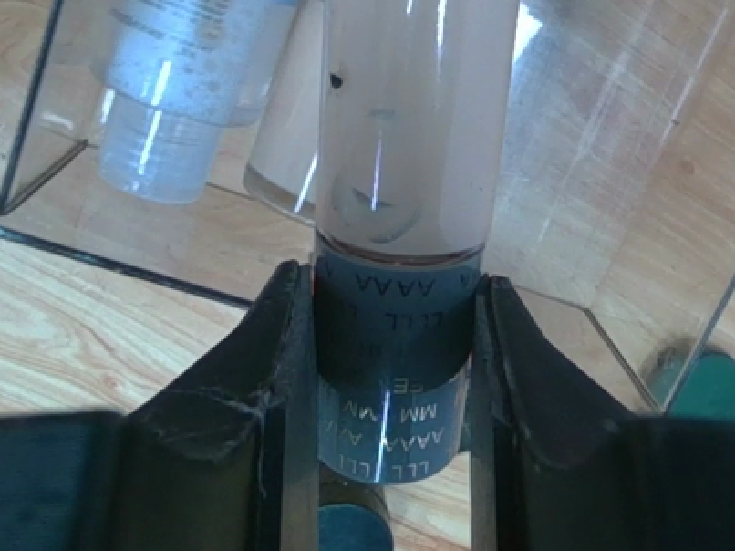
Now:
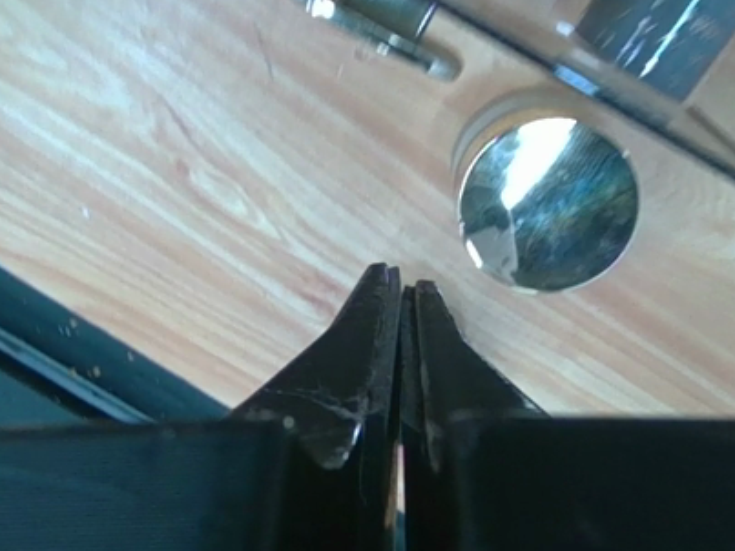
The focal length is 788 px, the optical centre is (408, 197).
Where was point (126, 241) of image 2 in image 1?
hidden
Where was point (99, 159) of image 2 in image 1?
[27, 386]
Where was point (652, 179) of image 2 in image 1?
hidden
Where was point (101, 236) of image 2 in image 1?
hidden
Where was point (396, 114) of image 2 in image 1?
hidden
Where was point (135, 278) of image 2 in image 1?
hidden
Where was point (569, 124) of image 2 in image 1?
hidden
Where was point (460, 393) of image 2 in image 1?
on the gripper
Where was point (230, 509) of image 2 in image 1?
on the gripper
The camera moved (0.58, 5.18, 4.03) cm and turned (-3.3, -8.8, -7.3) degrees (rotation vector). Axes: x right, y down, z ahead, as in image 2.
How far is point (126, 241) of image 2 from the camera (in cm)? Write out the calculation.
Same point in image 1: hidden, so can't triangulate
Depth by eye ≈ 29.1 cm
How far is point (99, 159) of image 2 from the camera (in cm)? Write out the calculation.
Same point in image 1: (27, 386)
Lens distortion: small
Corrected for the turn = (27, 386) rotated by (3.3, 8.8, 7.3) degrees = (154, 290)
Parallax in y = 290 − 159 = 131 px
Pixels from centre = 290 − 197 = 93 px
Depth = (focal length × move down − pixels from centre × move ahead) / parallax = (788 × 5.18 − 93 × 4.03) / 131 = (4081.84 − 374.79) / 131 = 3707.05 / 131 = 28.3 cm
